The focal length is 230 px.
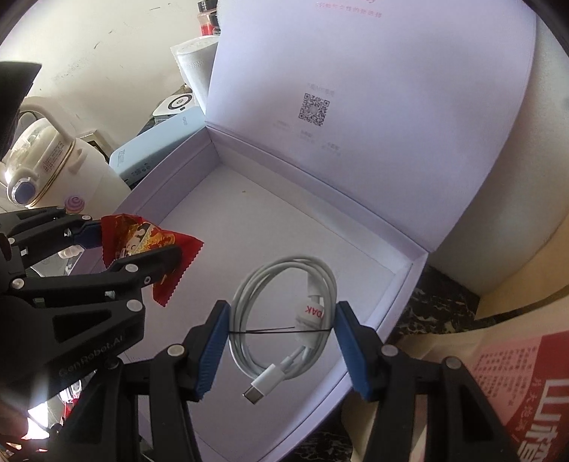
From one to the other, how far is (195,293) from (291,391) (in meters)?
0.110

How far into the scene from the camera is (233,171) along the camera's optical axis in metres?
0.232

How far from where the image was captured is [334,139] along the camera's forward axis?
13.2cm

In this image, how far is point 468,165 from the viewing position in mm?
89

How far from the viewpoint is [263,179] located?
8.08 inches

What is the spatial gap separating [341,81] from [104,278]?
160 mm

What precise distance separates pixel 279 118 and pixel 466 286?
212 millimetres

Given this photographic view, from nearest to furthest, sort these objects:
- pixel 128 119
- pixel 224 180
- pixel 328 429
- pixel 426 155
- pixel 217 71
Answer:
pixel 426 155, pixel 328 429, pixel 217 71, pixel 224 180, pixel 128 119

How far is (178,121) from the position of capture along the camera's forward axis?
0.824 ft

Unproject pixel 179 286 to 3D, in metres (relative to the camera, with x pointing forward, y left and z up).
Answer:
(0.181, 0.091, -0.047)

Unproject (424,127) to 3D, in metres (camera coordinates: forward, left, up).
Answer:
(0.097, -0.073, 0.056)

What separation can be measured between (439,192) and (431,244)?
0.034 m

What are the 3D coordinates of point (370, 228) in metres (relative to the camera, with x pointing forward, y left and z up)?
(0.152, -0.060, 0.002)

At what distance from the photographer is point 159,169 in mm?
179

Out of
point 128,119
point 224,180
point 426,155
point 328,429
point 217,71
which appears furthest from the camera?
point 128,119

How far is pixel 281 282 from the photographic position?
17.7 centimetres

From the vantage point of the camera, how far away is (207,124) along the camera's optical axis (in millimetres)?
194

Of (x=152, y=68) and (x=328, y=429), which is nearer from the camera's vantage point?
(x=328, y=429)

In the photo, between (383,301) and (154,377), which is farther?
(383,301)

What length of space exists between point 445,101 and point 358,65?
0.170 feet

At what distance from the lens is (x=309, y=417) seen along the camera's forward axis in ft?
0.335

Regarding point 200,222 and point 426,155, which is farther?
point 200,222

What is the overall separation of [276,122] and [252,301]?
119mm
